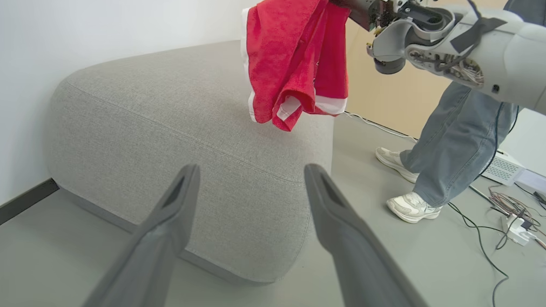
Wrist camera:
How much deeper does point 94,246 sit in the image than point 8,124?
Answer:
Depth-wise, point 94,246 exceeds point 8,124 by 109 mm.
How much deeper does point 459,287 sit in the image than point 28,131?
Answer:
Depth-wise, point 459,287 exceeds point 28,131 by 333 mm.
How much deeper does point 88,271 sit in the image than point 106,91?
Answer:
Depth-wise, point 88,271 exceeds point 106,91 by 69 mm.
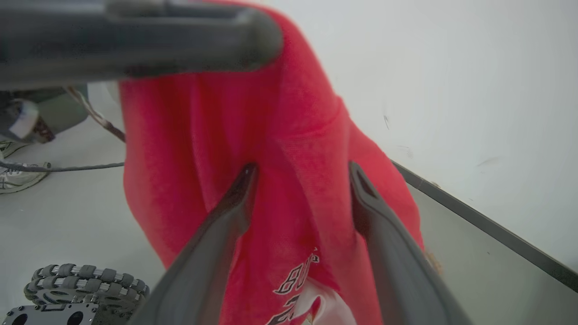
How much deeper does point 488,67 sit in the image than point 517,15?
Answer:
Depth-wise, point 488,67 exceeds point 517,15 by 61 mm.
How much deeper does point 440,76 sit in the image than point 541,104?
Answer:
Depth-wise, point 440,76 exceeds point 541,104 by 97 mm.
